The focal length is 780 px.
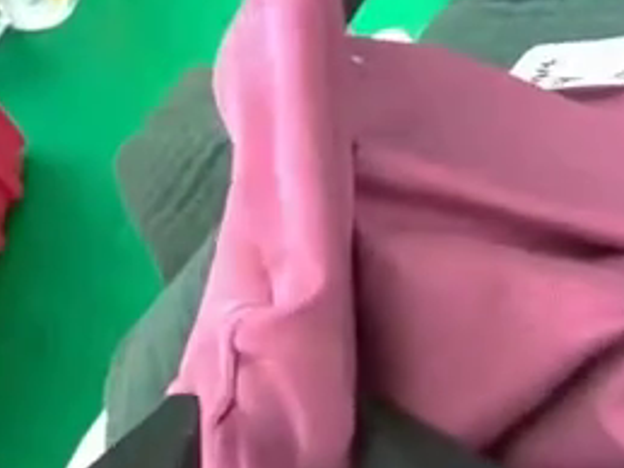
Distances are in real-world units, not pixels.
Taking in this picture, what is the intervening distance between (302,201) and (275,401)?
26mm

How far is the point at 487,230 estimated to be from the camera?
0.380ft

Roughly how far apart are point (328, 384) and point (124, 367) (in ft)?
0.35

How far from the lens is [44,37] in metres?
0.48

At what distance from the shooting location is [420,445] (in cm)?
8.9

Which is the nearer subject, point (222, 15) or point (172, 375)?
point (172, 375)

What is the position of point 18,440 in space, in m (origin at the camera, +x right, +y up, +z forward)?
(-0.135, -0.095, 0.337)

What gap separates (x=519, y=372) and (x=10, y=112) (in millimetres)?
422

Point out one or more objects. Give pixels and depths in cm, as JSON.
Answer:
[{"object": "maroon garment", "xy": [540, 314], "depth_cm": 10.2}]

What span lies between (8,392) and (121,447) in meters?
0.30

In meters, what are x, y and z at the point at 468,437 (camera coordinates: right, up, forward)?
(0.019, -0.025, 0.100)

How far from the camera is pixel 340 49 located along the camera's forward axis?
0.389ft

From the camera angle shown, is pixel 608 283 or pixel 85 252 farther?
pixel 85 252

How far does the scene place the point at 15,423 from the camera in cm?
34.2

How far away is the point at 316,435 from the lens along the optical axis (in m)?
0.09

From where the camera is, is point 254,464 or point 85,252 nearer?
point 254,464

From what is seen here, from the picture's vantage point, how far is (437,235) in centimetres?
11.3

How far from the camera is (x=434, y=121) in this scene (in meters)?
0.13
